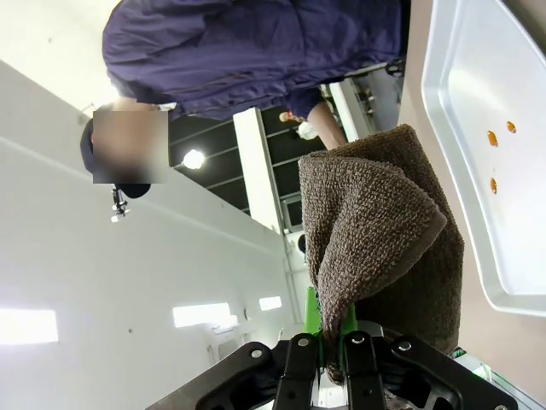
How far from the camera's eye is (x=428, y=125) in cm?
52.2

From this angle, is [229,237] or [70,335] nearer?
[70,335]

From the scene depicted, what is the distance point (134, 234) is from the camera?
7.577 feet

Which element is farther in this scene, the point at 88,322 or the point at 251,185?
the point at 251,185

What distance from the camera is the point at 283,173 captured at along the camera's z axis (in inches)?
263.98

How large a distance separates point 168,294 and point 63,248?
1082mm

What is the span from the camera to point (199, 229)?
11.067 ft

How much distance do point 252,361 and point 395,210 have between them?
7.0 centimetres

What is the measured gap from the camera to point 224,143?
681.9cm

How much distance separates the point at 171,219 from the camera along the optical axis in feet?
9.538

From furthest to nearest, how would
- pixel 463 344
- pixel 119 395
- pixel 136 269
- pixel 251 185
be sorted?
pixel 251 185 > pixel 136 269 > pixel 119 395 > pixel 463 344

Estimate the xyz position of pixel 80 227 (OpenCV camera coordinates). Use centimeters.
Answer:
(-123.3, 8.9, 179.0)

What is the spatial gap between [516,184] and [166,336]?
8.224 feet

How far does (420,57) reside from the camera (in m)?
0.439

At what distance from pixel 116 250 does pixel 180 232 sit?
3.142 feet

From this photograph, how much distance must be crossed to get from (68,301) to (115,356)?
1.602 feet

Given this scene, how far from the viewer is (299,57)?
564 millimetres

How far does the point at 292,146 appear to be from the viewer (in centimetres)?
669.3

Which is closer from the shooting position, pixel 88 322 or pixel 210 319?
pixel 88 322

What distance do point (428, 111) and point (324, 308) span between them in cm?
44.8

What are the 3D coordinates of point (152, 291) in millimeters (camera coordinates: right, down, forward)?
(-923, 615, 2305)

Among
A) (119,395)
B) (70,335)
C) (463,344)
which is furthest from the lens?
(119,395)

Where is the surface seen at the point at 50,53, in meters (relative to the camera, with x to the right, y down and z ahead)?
(-2.308, -1.700, 2.398)
